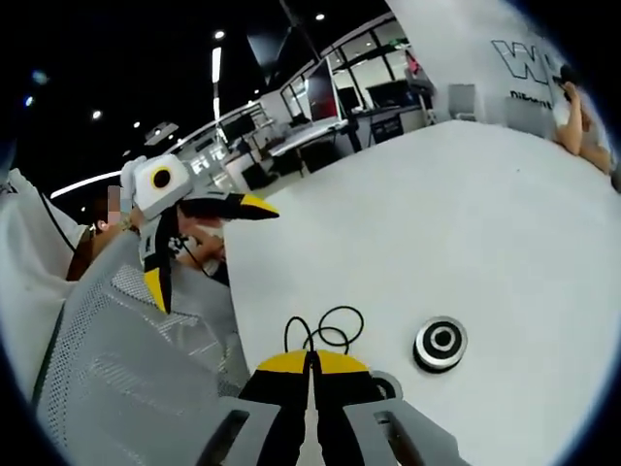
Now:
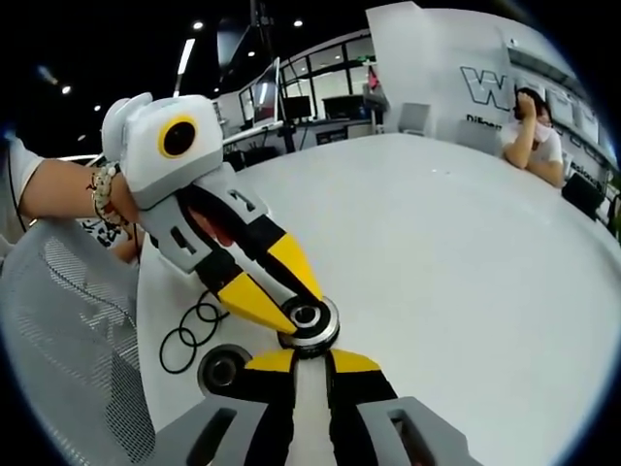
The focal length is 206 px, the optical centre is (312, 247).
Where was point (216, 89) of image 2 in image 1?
[257, 91]
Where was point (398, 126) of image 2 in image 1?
[449, 110]
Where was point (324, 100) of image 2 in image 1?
[368, 89]
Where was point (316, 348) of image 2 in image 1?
[450, 363]
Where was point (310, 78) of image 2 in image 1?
[347, 68]
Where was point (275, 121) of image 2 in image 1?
[339, 120]
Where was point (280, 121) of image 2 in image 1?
[345, 120]
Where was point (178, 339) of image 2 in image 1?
hidden
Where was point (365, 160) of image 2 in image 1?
[439, 157]
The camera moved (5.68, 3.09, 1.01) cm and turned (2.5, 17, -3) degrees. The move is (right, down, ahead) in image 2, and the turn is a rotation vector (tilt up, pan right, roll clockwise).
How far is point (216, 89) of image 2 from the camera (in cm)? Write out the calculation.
Same point in image 1: (257, 91)
Lens distortion: too large to triangulate
Depth by eye ~ 354.3 cm
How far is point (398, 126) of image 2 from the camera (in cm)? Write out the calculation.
Same point in image 1: (449, 110)
Lens distortion: too large to triangulate
Depth by eye ~ 194.6 cm
